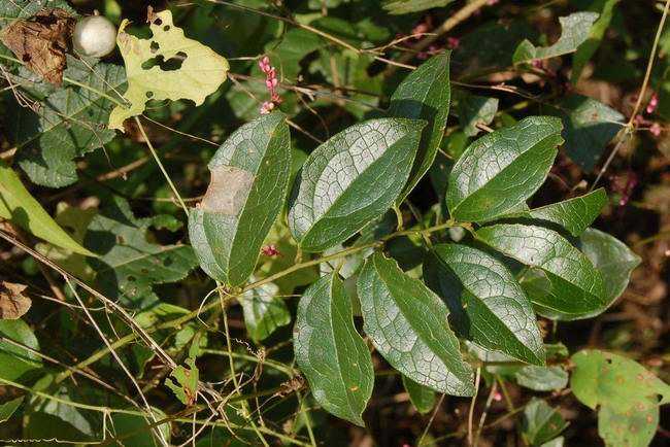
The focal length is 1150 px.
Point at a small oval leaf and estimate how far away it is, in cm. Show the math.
Pixel: (333, 350)
Endpoints: (316, 281), (350, 421)
Span in the image = sqrt((350 - 316)^2 + (421 - 281)^2) = 144 px
Physical span: about 5.1 cm
Distance from the camera = focal length * physical span / span in the image = 1150 * 5.1 / 144 = 40.7 cm
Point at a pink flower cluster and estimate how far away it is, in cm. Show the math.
Pixel: (269, 86)
Endpoints: (266, 56), (271, 110)
Span in the image = sqrt((271 - 266)^2 + (110 - 56)^2) = 54 px
Physical span: about 2.2 cm
Distance from the camera = focal length * physical span / span in the image = 1150 * 2.2 / 54 = 46.9 cm
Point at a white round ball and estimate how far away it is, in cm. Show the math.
Pixel: (94, 36)
Endpoints: (72, 39), (115, 33)
Span in the image = sqrt((115 - 72)^2 + (39 - 33)^2) = 43 px
Physical span: about 1.7 cm
Distance from the camera = focal length * physical span / span in the image = 1150 * 1.7 / 43 = 45.5 cm
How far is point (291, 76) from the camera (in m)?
0.508
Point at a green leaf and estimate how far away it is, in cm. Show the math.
Pixel: (242, 199)
Endpoints: (213, 277), (275, 112)
Span in the image = sqrt((275 - 213)^2 + (277 - 112)^2) = 176 px
Physical span: about 6.1 cm
Distance from the camera = focal length * physical span / span in the image = 1150 * 6.1 / 176 = 39.9 cm
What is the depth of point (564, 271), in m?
0.410
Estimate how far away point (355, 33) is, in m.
0.516
